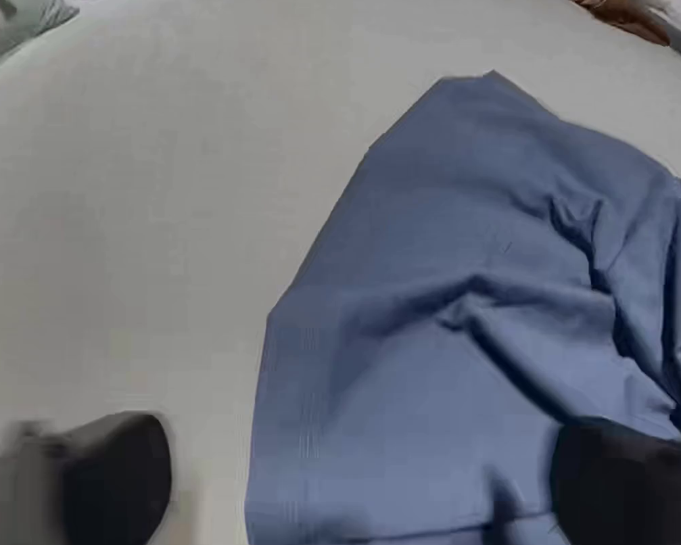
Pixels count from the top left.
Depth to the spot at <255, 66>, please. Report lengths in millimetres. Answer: 314 millimetres
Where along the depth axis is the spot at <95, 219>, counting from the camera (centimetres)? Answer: 19.7 centimetres
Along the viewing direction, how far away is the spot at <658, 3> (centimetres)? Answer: 157.3 centimetres
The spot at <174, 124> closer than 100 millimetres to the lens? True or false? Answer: false
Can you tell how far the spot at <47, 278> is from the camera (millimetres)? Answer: 172 millimetres
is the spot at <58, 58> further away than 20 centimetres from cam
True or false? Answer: true
